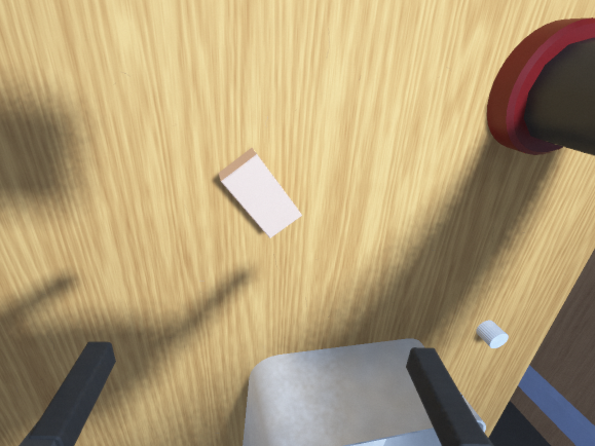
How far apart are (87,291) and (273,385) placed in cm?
17.5

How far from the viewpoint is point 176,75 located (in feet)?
0.598

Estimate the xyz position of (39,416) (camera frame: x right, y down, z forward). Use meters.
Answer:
(-0.226, 0.168, 0.272)

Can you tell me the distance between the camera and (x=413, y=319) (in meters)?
0.358

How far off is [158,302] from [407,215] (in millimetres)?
213

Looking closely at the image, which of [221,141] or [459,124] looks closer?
[221,141]

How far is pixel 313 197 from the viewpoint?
0.251 m

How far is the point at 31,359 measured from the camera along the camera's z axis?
0.794 feet

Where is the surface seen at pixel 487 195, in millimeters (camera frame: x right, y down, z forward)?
(159, -24, 304)

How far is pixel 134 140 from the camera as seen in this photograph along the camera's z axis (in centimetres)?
19.1

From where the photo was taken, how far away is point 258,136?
0.215 meters

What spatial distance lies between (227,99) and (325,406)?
0.829 ft

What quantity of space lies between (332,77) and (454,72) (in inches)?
3.48

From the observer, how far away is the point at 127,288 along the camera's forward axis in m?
0.239

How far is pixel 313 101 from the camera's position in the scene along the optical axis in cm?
21.5

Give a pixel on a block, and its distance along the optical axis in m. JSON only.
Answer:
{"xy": [259, 193], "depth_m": 0.216}

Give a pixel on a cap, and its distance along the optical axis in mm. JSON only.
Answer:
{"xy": [491, 334], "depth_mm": 384}
